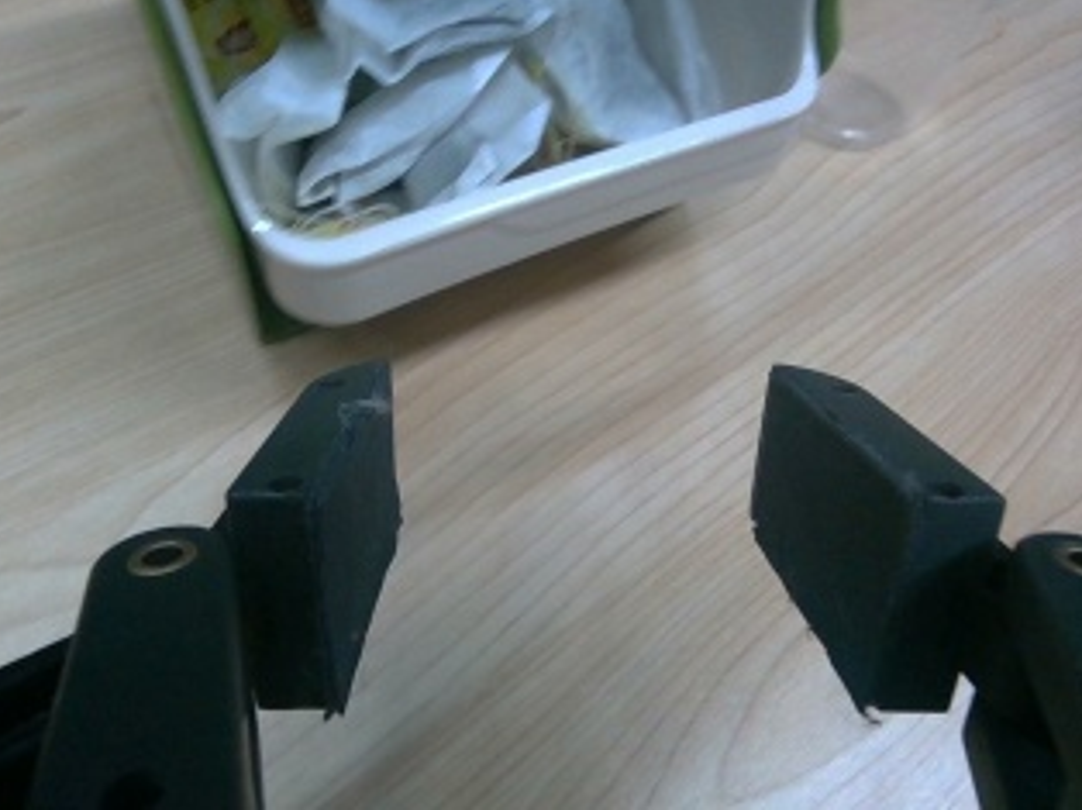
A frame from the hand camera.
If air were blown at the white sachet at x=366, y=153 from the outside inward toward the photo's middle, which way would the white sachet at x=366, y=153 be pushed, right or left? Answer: right
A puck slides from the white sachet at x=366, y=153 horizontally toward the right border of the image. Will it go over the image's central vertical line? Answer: yes
